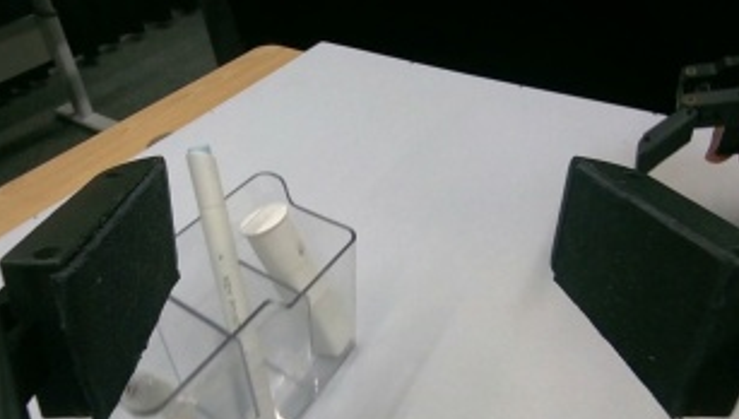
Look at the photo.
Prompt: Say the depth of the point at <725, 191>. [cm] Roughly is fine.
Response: 42

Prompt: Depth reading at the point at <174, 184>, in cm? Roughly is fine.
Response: 44

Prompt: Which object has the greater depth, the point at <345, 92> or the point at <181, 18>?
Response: point at <181, 18>

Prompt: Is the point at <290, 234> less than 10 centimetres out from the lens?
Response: no

